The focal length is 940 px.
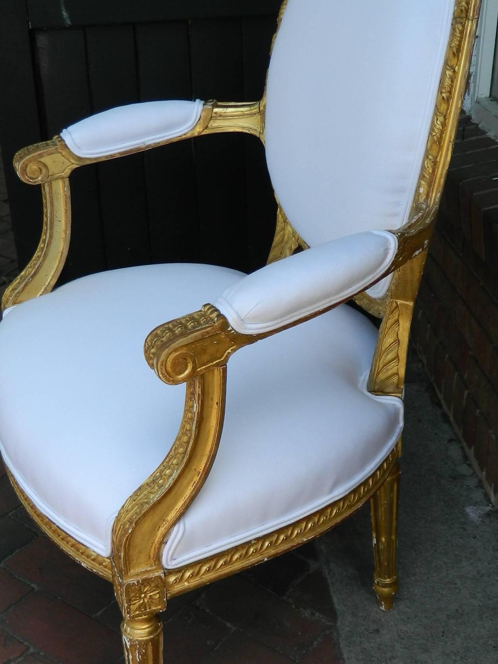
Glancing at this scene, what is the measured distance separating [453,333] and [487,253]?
16.3 inches

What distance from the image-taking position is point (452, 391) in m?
2.25

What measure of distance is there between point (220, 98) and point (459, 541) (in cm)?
127

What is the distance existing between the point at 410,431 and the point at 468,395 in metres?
0.20

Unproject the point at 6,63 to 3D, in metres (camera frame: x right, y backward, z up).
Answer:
(-0.58, -2.30, 0.64)

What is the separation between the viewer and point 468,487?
208cm

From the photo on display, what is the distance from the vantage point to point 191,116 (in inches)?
71.0

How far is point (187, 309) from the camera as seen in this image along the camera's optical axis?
161 centimetres

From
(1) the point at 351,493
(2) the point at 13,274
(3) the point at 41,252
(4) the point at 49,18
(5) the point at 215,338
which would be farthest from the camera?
(2) the point at 13,274

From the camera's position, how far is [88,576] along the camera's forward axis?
6.06 feet

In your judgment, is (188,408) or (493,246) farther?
(493,246)

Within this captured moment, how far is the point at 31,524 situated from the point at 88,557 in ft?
2.29

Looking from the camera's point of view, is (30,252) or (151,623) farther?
(30,252)

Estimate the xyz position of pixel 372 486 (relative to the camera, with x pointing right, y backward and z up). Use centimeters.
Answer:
(20, -150, -25)

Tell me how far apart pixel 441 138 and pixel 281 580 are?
0.91 m

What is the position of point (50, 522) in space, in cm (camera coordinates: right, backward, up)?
(-30, -140, -28)

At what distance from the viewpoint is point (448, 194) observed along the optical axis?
2046 mm

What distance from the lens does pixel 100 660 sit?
1666 mm

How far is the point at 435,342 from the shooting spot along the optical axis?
237cm

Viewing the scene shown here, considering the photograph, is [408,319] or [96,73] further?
[96,73]

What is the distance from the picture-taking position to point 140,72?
239cm

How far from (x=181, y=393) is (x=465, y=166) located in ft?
3.22

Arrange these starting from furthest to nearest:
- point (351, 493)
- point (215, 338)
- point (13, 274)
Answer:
1. point (13, 274)
2. point (351, 493)
3. point (215, 338)
